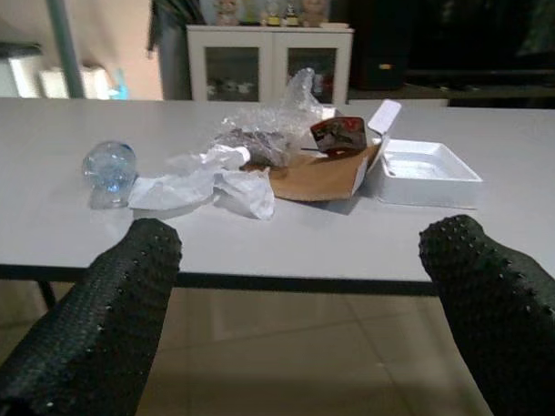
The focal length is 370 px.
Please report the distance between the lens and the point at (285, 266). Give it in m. 0.274 meters, roughly.
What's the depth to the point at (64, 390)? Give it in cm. Close to 5.3 centimeters.
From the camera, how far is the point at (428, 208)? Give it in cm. Its depth is about 36.1 centimeters.
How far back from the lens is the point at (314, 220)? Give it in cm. The point at (314, 220) sits about 33.3 centimeters away.
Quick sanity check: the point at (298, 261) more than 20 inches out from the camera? No
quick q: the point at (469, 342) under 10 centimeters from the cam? Yes
